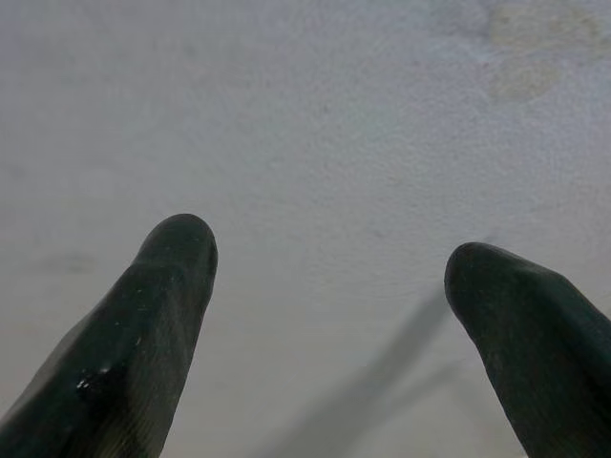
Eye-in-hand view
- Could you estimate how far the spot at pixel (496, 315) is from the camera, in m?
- 0.080m
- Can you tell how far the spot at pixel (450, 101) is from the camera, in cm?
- 18.5cm
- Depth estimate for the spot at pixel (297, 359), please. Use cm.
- 31.9cm
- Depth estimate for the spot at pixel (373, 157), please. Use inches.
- 7.9in
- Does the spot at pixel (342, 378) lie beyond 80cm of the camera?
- no
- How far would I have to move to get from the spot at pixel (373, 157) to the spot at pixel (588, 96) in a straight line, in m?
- 0.115m
